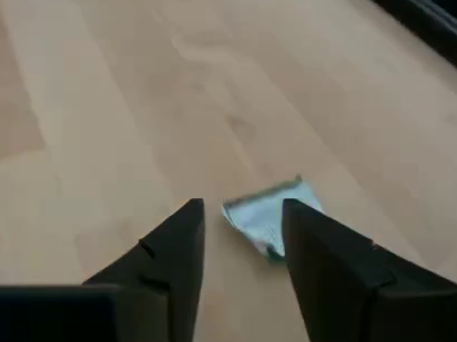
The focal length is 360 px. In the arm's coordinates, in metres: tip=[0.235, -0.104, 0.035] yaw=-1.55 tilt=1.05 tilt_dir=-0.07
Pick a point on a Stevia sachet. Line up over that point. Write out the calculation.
Stevia sachet: at (272, 214)
Going straight down, the gripper lands at: (212, 275)
Error right in the picture ~ 0.028 m
Error up in the picture ~ 0.028 m
Picture right, in the arm's axes = (cos(yaw), sin(yaw)) = (cos(-1.55), sin(-1.55)) = (0.021, -1.000)
Picture up, in the arm's axes = (-sin(yaw), cos(yaw)) = (1.000, 0.021)
Move = error right * picture right + error up * picture up = 0.028 * (0.021, -1.000) + 0.028 * (1.000, 0.021) = (0.029, -0.027) m
Target = tip + move = (0.235, -0.104) + (0.029, -0.027) = (0.264, -0.131) m
Length of the move = sqrt(0.029**2 + (-0.027)**2) = 0.040 m
Lined up before the move (within 0.02 m)? 0.040 >= 0.02, so no
